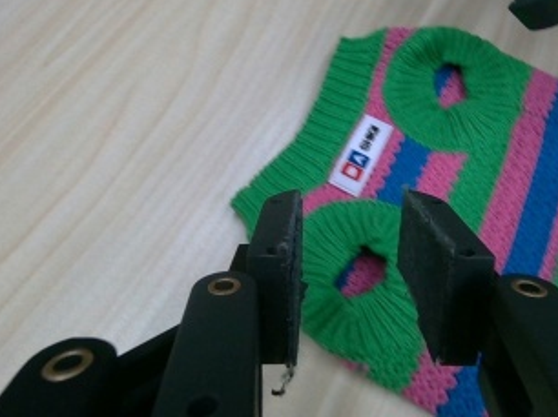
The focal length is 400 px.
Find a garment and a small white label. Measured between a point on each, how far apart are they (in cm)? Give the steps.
Garment: at (442, 121), depth ~ 18.4 cm
Small white label: at (351, 175), depth ~ 16.8 cm
Difference across the image ~ 5.1 cm
Depth difference = 18.4 - 16.8 = 1.6 cm
Total distance = sqrt(difference across the image**2 + depth difference**2) = sqrt(5.1**2 + 1.6**2) = 5.3 cm
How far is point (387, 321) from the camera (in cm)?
14.5
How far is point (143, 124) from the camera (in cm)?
18.6
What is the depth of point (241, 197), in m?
0.168
